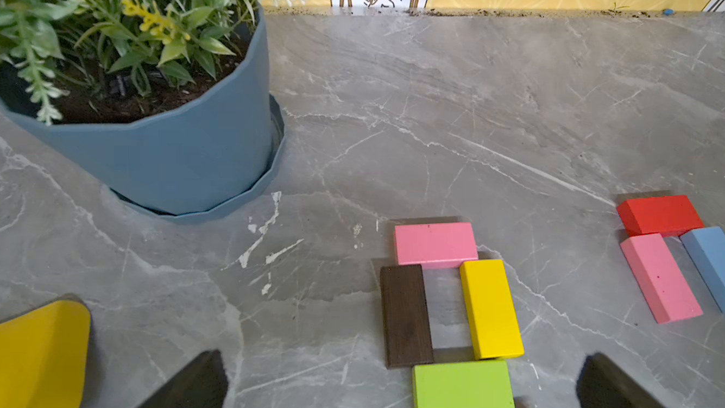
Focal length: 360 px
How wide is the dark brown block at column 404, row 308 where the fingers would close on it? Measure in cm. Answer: 2.9 cm
